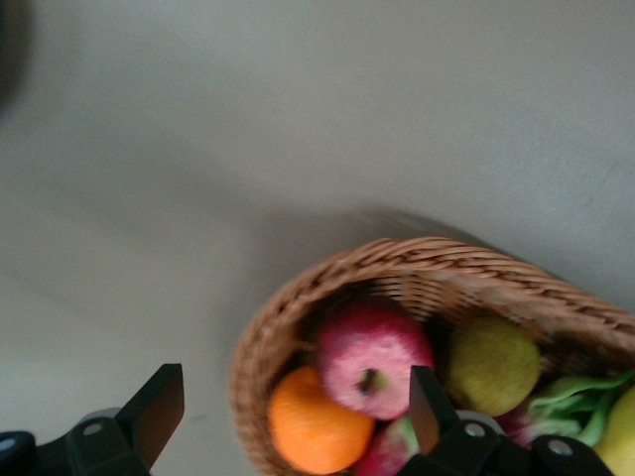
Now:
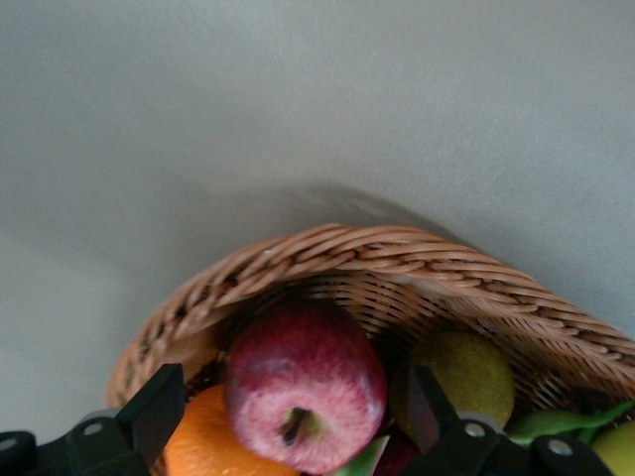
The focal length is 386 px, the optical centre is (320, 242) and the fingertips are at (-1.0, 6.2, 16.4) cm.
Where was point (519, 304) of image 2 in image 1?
[529, 288]
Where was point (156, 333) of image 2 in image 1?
[261, 324]
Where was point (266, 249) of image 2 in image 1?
[338, 259]
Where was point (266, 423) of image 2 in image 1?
[347, 380]
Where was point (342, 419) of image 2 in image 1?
[401, 376]
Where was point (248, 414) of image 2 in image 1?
[333, 373]
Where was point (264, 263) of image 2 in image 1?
[337, 269]
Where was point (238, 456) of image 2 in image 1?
[325, 411]
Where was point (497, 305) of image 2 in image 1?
[514, 291]
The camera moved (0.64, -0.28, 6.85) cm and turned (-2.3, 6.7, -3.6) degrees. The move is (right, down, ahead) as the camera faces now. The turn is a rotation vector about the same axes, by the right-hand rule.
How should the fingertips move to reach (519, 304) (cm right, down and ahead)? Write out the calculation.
Same point in image 1: (529, 288)
Lens distortion: small
With the camera's turn undone = (529, 288) rotated by (2.3, -6.7, 3.6) degrees = (471, 281)
Parallax in x = 471 - 519 = -48 px
Pixels from centre = 471 - 320 = 151 px
Depth = (focal length * move right - pixels from centre * move ahead) / parallax = (386 * 0.64 - 151 * 6.85) / (-48) = (247.04 - 1034.35) / (-48) = -787.31 / (-48) = 16.4 cm
Right of the camera = (x - centre x) * depth / focal length = (519 - 320) * 16.4 / 386 = 8.5 cm
Down from the camera = (y - centre y) * depth / focal length = (304 - 242) * 16.4 / 386 = 2.6 cm
From the fingertips = (right, down, depth) - fingertips = (8.5, 2.6, 16.4) - (-1.0, 6.2, 16.4) = (9.5, -3.6, 0.0) cm
If I closed now, would that point be between the fingertips? no
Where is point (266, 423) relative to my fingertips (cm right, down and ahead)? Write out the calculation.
Same point in image 1: (347, 380)
Lens distortion: small
With the camera's turn undone = (347, 380) rotated by (2.3, -6.7, 3.6) degrees = (294, 363)
Parallax in y = 363 - 423 = -60 px
Pixels from centre = 363 - 242 = 121 px
Depth = (focal length * move down - pixels from centre * move ahead) / parallax = (386 * (-0.28) - 121 * 6.85) / (-60) = (-108.08 - 828.85) / (-60) = -936.93 / (-60) = 15.6 cm
Right of the camera = (x - centre x) * depth / focal length = (266 - 320) * 15.6 / 386 = -2.2 cm
Down from the camera = (y - centre y) * depth / focal length = (423 - 242) * 15.6 / 386 = 7.3 cm
From the fingertips = (right, down, depth) - fingertips = (-2.2, 7.3, 15.6) - (-1.0, 6.2, 16.4) = (-1.2, 1.1, -0.8) cm
If I closed now, would that point be between the fingertips? maybe
